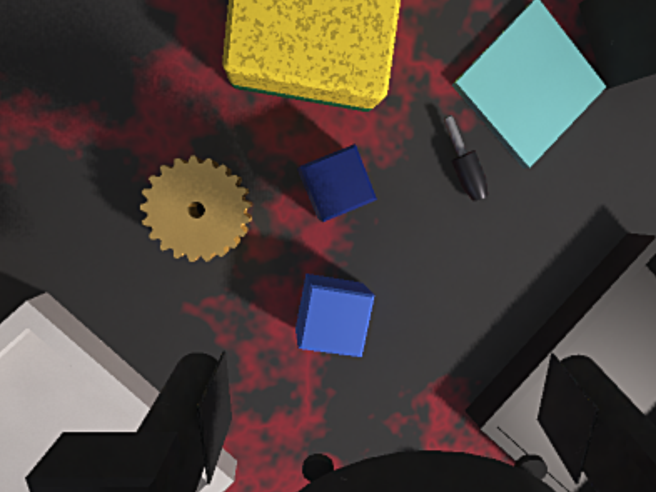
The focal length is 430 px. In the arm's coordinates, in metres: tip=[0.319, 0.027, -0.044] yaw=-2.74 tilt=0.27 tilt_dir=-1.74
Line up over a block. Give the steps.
Block: pixel (333, 316)
Where the gripper would land: (356, 334)
Offset right in the picture ~ -0.010 m
Offset up in the picture ~ 0.007 m
Picture right, in the arm's axes = (cos(yaw), sin(yaw)) = (cos(-2.74), sin(-2.74)) = (-0.920, -0.391)
Picture up, in the arm's axes = (-sin(yaw), cos(yaw)) = (0.391, -0.920)
Move = offset right * picture right + offset up * picture up = -0.010 * (-0.920, -0.391) + 0.007 * (0.391, -0.920) = (0.012, -0.003) m
New position = tip + move = (0.319, 0.027) + (0.012, -0.003) = (0.331, 0.024) m
Distance to move = sqrt(0.012**2 + (-0.003)**2) = 0.012 m
Lined up before the move (within 0.02 m)? 0.012 < 0.02, so yes
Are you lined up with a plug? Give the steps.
Plug: pixel (466, 165)
Where the gripper would land: (356, 334)
Offset right in the picture ~ 0.049 m
Offset up in the picture ~ 0.066 m
Picture right, in the arm's axes = (cos(yaw), sin(yaw)) = (cos(-2.74), sin(-2.74)) = (-0.920, -0.391)
Picture up, in the arm's axes = (-sin(yaw), cos(yaw)) = (0.391, -0.920)
Move = offset right * picture right + offset up * picture up = 0.049 * (-0.920, -0.391) + 0.066 * (0.391, -0.920) = (-0.019, -0.080) m
New position = tip + move = (0.319, 0.027) + (-0.019, -0.080) = (0.300, -0.053) m
Distance to move = sqrt((-0.019)**2 + (-0.080)**2) = 0.082 m
Lined up (within 0.02 m)? 0.082 >= 0.02, so no
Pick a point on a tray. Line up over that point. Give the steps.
Tray: pixel (633, 347)
Where the gripper would land: (356, 334)
Offset right in the picture ~ 0.145 m
Offset up in the picture ~ -0.021 m
Picture right, in the arm's axes = (cos(yaw), sin(yaw)) = (cos(-2.74), sin(-2.74)) = (-0.920, -0.391)
Picture up, in the arm's axes = (-sin(yaw), cos(yaw)) = (0.391, -0.920)
Move = offset right * picture right + offset up * picture up = 0.145 * (-0.920, -0.391) + (-0.021) * (0.391, -0.920) = (-0.142, -0.037) m
New position = tip + move = (0.319, 0.027) + (-0.142, -0.037) = (0.177, -0.010) m
Distance to move = sqrt((-0.142)**2 + (-0.037)**2) = 0.147 m
Lined up before the move (within 0.02 m)? 0.147 >= 0.02, so no
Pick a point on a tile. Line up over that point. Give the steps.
Tile: pixel (529, 84)
Where the gripper would land: (356, 334)
Offset right in the picture ~ 0.078 m
Offset up in the picture ~ 0.103 m
Picture right, in the arm's axes = (cos(yaw), sin(yaw)) = (cos(-2.74), sin(-2.74)) = (-0.920, -0.391)
Picture up, in the arm's axes = (-sin(yaw), cos(yaw)) = (0.391, -0.920)
Move = offset right * picture right + offset up * picture up = 0.078 * (-0.920, -0.391) + 0.103 * (0.391, -0.920) = (-0.031, -0.125) m
New position = tip + move = (0.319, 0.027) + (-0.031, -0.125) = (0.288, -0.098) m
Distance to move = sqrt((-0.031)**2 + (-0.125)**2) = 0.129 m
Lined up before the move (within 0.02 m)? 0.129 >= 0.02, so no
